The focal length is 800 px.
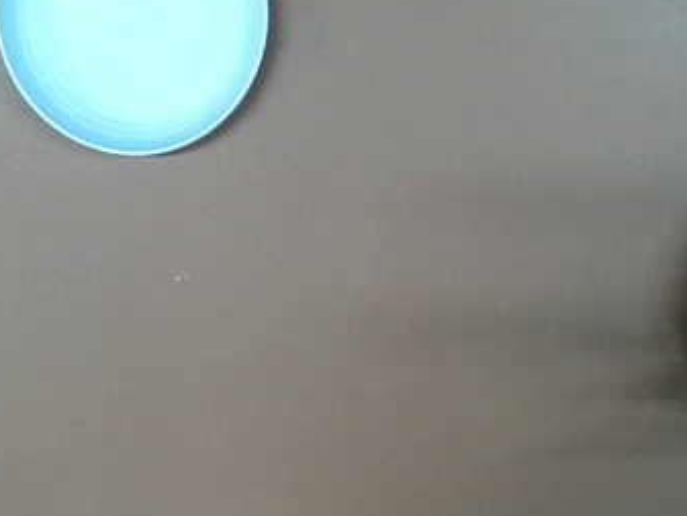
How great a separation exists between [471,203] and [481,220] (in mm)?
16

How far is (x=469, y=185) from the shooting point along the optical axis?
629 mm

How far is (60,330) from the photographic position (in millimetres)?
638

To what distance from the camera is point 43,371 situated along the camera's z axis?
644mm

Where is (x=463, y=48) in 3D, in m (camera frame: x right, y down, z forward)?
(0.087, -0.154, 0.608)

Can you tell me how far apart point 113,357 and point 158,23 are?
267mm

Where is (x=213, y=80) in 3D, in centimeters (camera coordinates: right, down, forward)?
(-9.8, -13.1, 59.3)

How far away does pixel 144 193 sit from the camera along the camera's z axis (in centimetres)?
61.8

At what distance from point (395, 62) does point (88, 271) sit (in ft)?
0.95

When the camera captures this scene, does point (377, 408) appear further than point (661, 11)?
Yes

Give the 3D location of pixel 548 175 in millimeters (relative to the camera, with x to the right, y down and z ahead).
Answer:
(156, -63, 631)

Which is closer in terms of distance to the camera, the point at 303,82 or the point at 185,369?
the point at 303,82

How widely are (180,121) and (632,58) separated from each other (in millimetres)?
339

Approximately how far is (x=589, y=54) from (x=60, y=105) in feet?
1.30

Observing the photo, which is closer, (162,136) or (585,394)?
(162,136)

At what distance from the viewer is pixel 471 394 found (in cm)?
66.6

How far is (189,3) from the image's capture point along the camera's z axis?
1.919 feet

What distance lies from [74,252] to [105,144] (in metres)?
0.10

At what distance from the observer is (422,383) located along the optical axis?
2.172 ft

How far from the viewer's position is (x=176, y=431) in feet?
2.17

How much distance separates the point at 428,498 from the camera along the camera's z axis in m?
0.68
